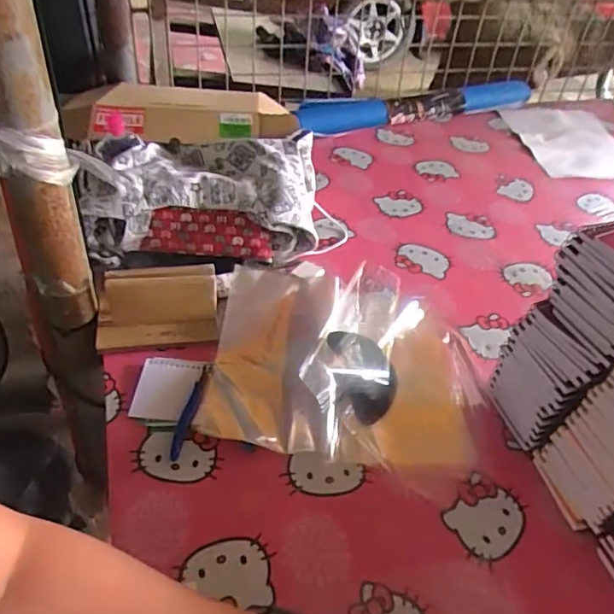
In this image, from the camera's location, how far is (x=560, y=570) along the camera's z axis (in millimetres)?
526

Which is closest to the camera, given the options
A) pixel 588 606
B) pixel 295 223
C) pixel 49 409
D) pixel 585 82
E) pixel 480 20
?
pixel 588 606

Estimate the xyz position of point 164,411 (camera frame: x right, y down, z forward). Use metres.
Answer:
(-0.157, 0.114, 0.615)

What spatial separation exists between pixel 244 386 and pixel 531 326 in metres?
0.32

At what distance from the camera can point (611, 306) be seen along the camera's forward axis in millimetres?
498

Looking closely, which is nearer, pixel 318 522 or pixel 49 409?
pixel 318 522

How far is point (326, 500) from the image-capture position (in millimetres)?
556

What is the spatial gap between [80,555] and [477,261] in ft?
2.27

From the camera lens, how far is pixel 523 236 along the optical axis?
0.92 m

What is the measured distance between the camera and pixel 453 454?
23.77 inches

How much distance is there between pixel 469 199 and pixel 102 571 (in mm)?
846

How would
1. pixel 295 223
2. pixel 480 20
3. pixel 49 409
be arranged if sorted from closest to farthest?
pixel 295 223, pixel 480 20, pixel 49 409

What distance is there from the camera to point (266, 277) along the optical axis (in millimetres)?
752

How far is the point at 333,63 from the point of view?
1.43 meters

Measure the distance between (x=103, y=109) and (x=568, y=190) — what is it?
0.80 m

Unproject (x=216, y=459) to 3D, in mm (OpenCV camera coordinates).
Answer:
(-93, 157, 577)

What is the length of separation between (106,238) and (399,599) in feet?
1.89

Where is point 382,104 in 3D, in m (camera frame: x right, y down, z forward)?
(0.152, -0.409, 1.132)

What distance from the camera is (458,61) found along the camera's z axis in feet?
4.16

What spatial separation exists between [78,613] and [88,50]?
55.08 inches

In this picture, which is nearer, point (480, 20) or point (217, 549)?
point (217, 549)

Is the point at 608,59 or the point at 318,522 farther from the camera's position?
the point at 608,59

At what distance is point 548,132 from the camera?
1.19 m
